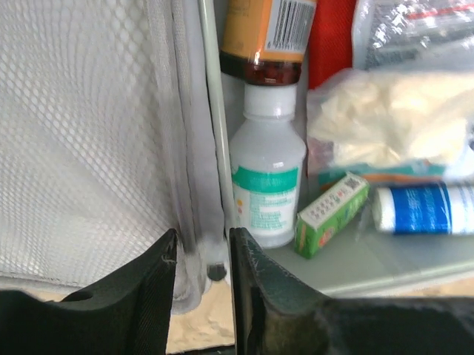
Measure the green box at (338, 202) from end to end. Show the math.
Real size ~ 6.3 cm
Edge pixels: (295, 244), (363, 179)
Size in pixels = sqrt((363 - 295)**2 + (244 - 179)**2) = 94 px
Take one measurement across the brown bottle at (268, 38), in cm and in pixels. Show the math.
Real size ~ 4.0 cm
Edge pixels: (224, 31), (306, 45)
Size in pixels = sqrt((306 - 224)**2 + (45 - 31)**2) = 83 px
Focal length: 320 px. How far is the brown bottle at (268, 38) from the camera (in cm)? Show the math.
Depth = focal length * real size / size in pixels = 320 * 4.0 / 83 = 15.4 cm
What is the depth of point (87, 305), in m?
0.061
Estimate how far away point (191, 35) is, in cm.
10.6
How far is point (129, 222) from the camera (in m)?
0.148
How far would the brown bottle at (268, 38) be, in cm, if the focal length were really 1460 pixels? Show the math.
Depth = focal length * real size / size in pixels = 1460 * 4.0 / 83 = 70.4 cm
